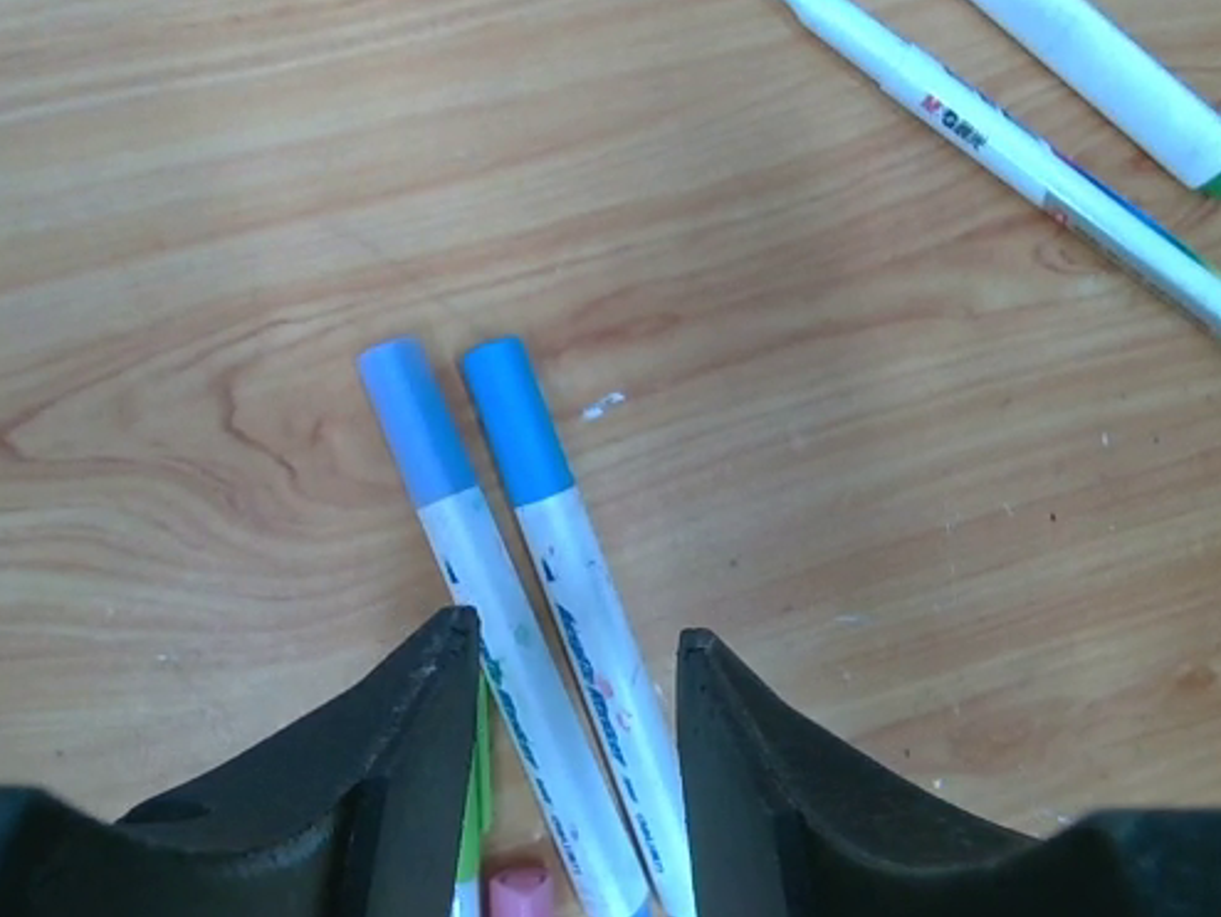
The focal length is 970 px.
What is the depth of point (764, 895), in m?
0.075
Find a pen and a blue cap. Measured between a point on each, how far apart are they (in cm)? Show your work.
Pen: pixel (905, 72), depth ~ 18.9 cm
Blue cap: pixel (396, 369), depth ~ 17.5 cm
Difference across the image ~ 11.5 cm
Depth difference = 18.9 - 17.5 = 1.4 cm
Distance = sqrt(difference across the image**2 + depth difference**2) = sqrt(11.5**2 + 1.4**2) = 11.6 cm
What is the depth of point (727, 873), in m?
0.093
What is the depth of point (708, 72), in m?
0.192
